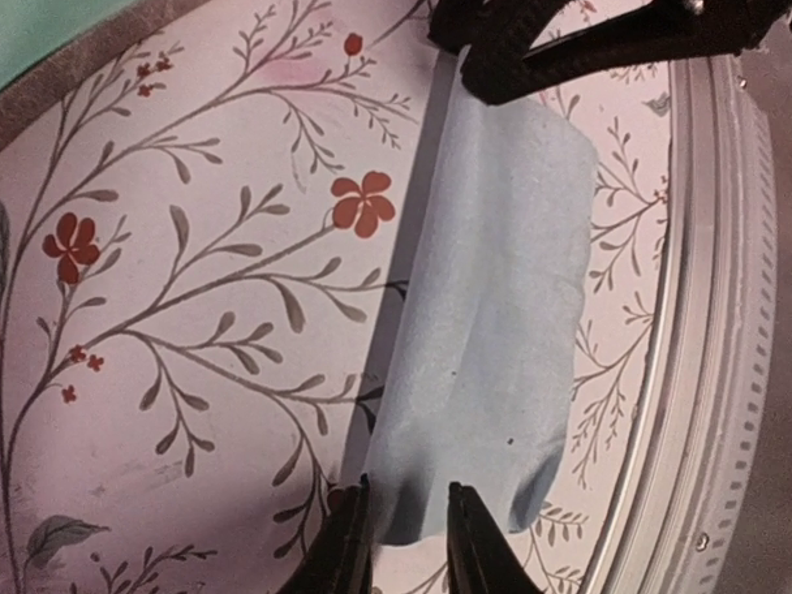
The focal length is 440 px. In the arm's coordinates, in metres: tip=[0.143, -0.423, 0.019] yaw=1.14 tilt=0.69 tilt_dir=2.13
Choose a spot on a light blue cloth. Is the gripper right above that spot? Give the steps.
Light blue cloth: pixel (478, 396)
Spot straight below the gripper: (391, 487)
Gap right in the image ≈ 0.026 m
Gap up in the image ≈ 0.022 m
Image right, in the arm's axes = (cos(yaw), sin(yaw)) = (cos(1.14), sin(1.14)) = (0.418, 0.909)
Image up, in the arm's axes = (-sin(yaw), cos(yaw)) = (-0.909, 0.418)
Move = gap right × image right + gap up × image up = 0.026 × (0.418, 0.909) + 0.022 × (-0.909, 0.418) = (-0.009, 0.033) m
New position = tip + move = (0.143, -0.423) + (-0.009, 0.033) = (0.134, -0.390) m
Distance to move = √((-0.009)² + 0.033²) = 0.034 m
Lined up (within 0.02 m)? 0.034 ≥ 0.02, so no
